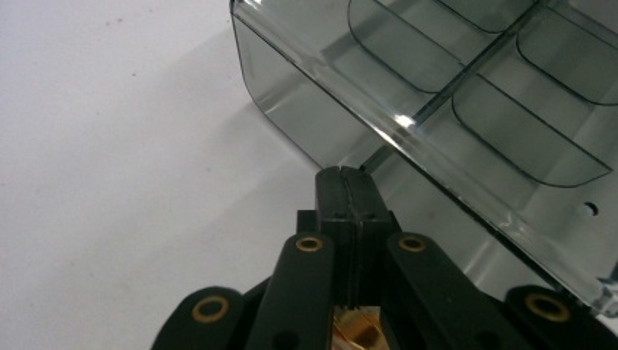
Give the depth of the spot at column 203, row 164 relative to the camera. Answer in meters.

0.124 meters.

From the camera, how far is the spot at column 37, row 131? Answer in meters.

0.123 meters.

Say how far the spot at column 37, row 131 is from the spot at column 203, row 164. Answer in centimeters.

6.6 centimeters.

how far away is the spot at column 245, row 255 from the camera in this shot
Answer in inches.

4.4 inches.

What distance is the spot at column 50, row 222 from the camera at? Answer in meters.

0.110 meters.

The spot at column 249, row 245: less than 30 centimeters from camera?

Yes.

